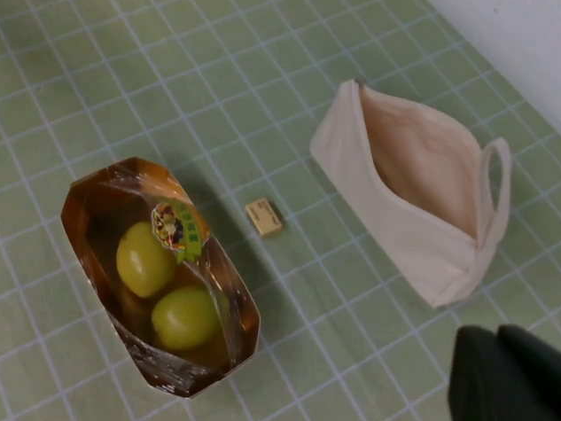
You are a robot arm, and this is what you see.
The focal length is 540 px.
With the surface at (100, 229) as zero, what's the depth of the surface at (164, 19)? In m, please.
0.137m
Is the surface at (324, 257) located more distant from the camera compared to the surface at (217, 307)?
yep
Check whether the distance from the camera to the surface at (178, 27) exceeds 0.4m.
yep
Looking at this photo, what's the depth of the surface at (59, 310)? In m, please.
0.455m
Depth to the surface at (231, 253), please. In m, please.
0.493m
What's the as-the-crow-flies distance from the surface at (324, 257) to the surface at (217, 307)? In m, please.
0.123m
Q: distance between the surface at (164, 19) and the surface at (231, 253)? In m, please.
0.287m
